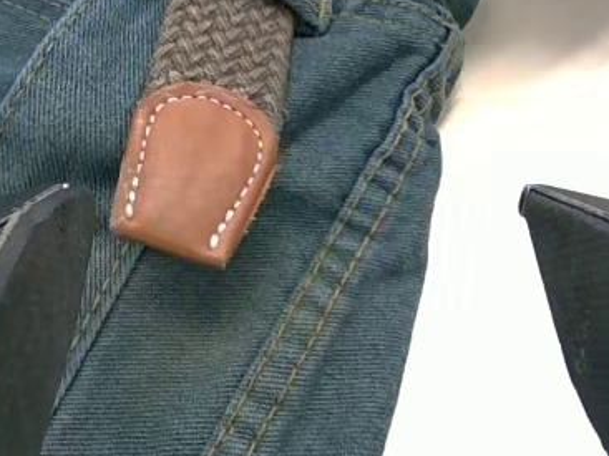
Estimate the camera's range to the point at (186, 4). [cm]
roughly 15.4 cm

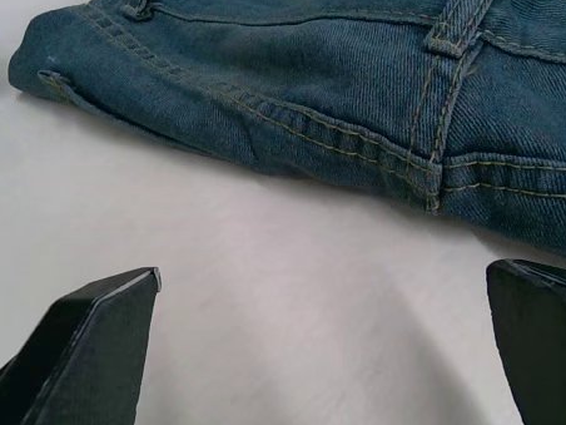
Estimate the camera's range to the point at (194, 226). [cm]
roughly 18.8 cm

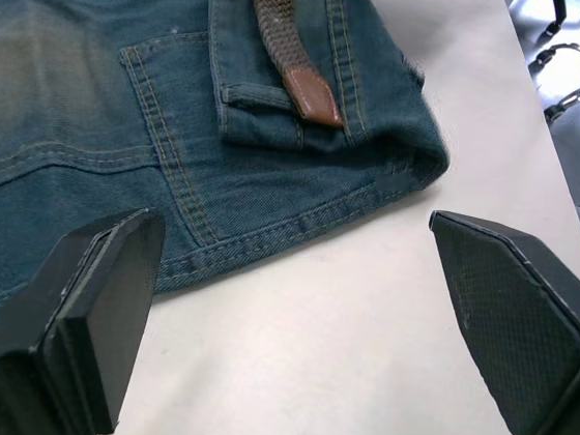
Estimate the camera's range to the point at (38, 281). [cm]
roughly 6.0 cm

